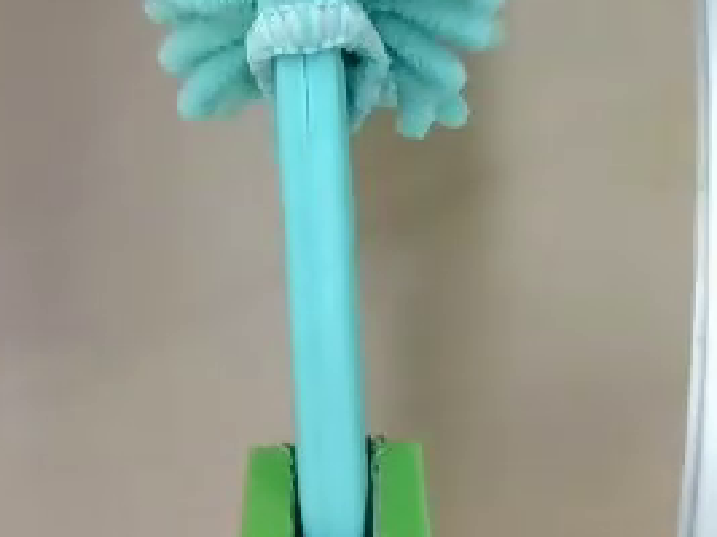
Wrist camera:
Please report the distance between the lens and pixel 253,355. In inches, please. 15.6 inches
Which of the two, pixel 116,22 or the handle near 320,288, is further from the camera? Pixel 116,22
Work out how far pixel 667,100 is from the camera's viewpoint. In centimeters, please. 39.9 centimeters
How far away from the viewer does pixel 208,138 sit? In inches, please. 16.0 inches
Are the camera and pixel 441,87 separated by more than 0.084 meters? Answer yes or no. Yes
